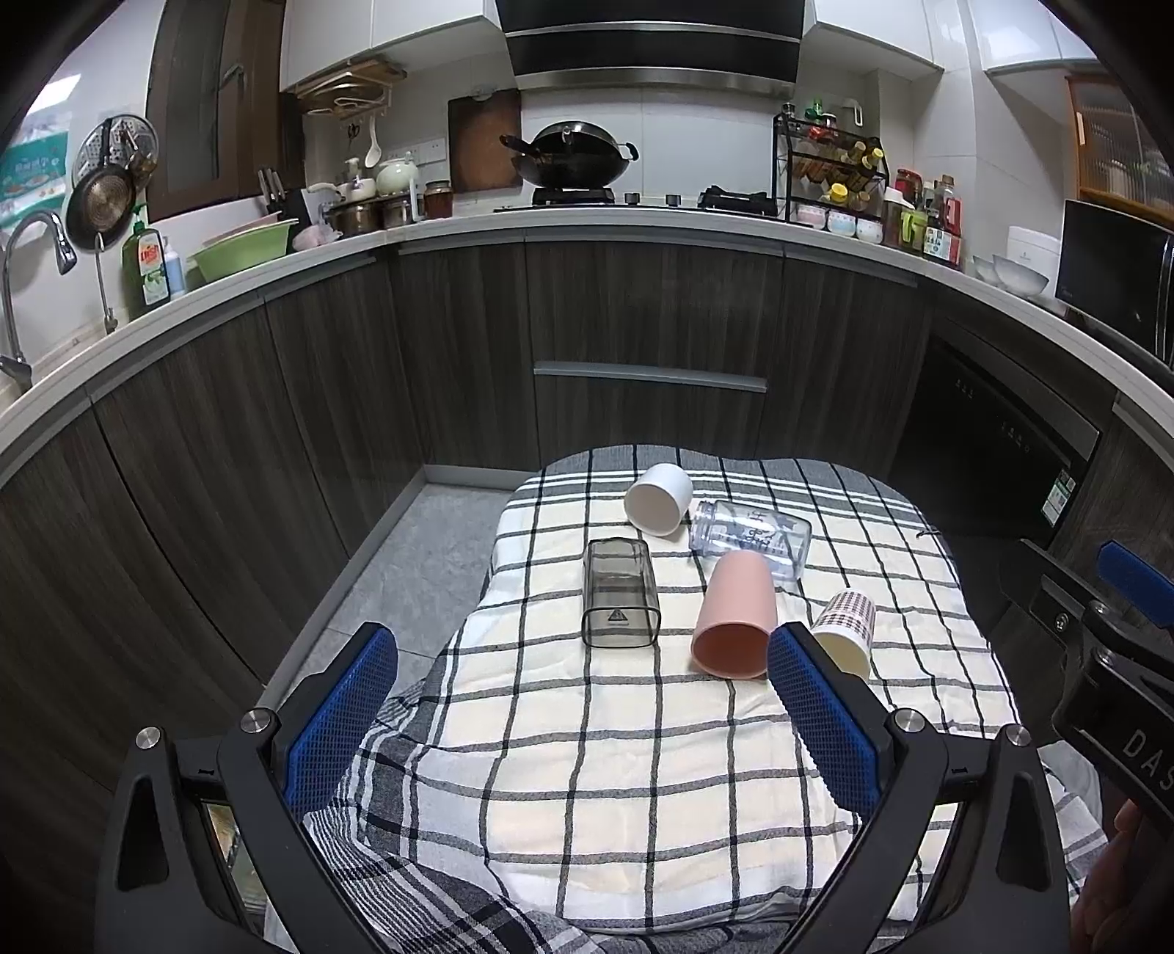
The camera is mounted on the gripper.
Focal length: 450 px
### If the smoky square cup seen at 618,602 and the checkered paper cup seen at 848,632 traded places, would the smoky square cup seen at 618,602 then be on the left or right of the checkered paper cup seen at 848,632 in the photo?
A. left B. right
B

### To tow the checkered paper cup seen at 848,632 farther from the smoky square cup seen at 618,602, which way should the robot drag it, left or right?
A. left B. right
B

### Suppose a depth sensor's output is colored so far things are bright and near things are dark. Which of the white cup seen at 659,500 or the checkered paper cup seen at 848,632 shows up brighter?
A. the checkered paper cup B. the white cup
B

